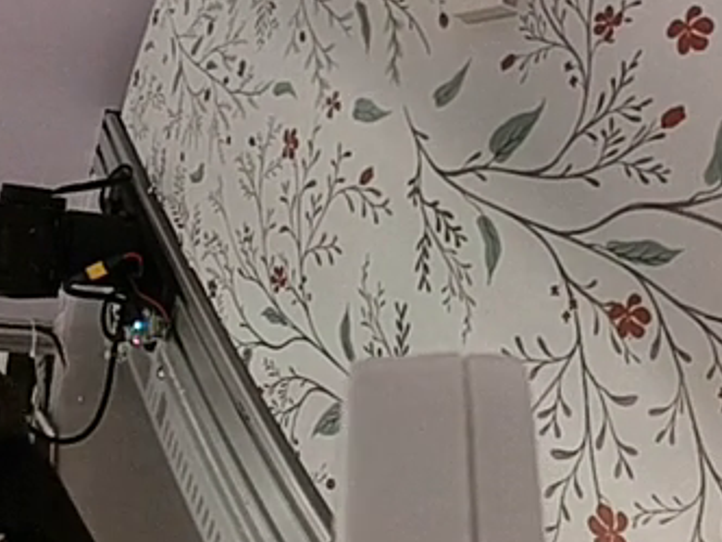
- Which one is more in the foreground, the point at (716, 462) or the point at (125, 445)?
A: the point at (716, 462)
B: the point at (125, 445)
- A
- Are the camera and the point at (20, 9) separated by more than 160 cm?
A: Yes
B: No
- B
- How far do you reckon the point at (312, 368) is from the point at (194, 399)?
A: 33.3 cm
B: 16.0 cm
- B
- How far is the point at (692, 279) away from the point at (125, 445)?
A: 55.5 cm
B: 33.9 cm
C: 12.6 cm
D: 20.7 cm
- A
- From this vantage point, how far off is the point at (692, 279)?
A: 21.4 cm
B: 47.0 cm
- A
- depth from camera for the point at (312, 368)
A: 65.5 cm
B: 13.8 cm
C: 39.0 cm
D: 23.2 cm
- C
